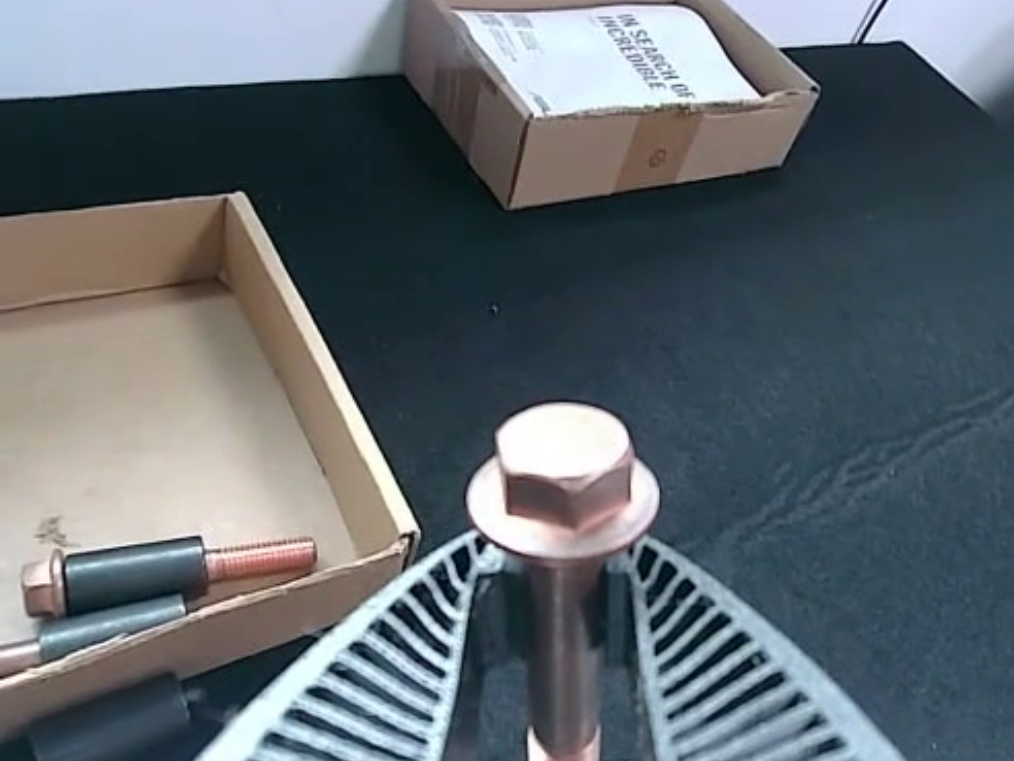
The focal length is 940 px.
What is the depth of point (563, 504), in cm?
11.3
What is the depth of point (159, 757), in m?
0.250
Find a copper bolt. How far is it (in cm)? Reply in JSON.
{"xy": [565, 495], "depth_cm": 11.2}
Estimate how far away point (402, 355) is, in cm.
38.2
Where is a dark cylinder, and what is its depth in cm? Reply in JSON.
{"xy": [104, 578], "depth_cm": 26.2}
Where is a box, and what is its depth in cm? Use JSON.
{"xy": [547, 157], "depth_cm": 46.8}
